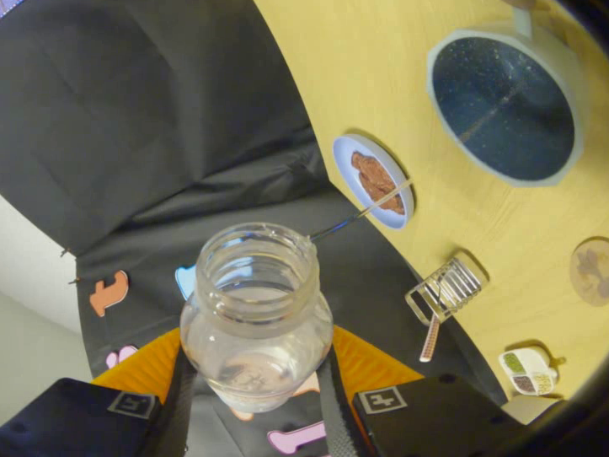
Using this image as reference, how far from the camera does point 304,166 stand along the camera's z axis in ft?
3.54

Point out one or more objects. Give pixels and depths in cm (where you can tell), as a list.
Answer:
- ribbed glass cup [445, 291]
- bottle [255, 318]: 8.5 cm
- desk [387, 31]: 21.7 cm
- dark pan [505, 107]
- small plate [373, 181]: 50.1 cm
- round coaster [597, 271]

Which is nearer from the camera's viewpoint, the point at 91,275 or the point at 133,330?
the point at 133,330

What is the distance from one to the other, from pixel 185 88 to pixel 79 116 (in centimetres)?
43.1

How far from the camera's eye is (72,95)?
594 mm

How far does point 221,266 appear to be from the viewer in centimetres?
9.4

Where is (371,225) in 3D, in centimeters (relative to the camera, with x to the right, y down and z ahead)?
(20.4, -0.9, 82.9)

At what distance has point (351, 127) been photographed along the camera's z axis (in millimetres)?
477

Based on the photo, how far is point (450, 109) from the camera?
0.13m

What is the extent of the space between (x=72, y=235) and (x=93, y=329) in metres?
0.60

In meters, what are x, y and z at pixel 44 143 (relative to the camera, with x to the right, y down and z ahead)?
(-1.001, -0.381, 0.667)

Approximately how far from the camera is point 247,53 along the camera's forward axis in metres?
0.78

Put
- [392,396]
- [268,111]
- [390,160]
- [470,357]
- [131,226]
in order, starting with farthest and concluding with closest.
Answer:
[131,226] → [268,111] → [470,357] → [390,160] → [392,396]

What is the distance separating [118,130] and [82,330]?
1.15m

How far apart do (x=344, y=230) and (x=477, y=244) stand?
540mm

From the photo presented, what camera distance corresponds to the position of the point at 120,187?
1.03 m

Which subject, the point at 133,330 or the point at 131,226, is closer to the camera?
the point at 133,330

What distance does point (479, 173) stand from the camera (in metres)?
0.25
